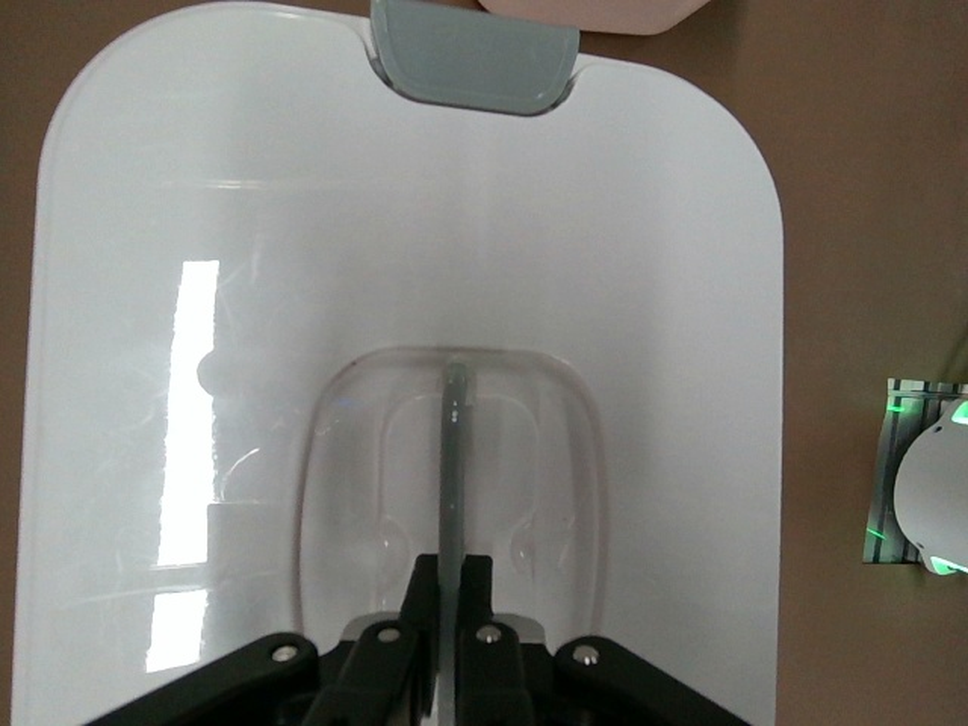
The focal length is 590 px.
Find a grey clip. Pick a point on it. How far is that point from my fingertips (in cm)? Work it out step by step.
Where the fingertips would meet: at (451, 591), depth ≈ 16.4 cm
Grey clip: at (445, 56), depth ≈ 18.4 cm
Forward = object depth - fingertip depth = 18.4 - 16.4 = 2.0 cm
Right of the fingertips ≈ -0.3 cm
Down from the fingertips ≈ -16.1 cm
Total distance = √(forward² + right² + down²) = √(2.0² + (-0.3)² + (-16.1)²) = 16.2 cm
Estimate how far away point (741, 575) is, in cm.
20.1
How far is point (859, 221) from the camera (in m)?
0.558
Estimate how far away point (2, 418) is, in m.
0.395
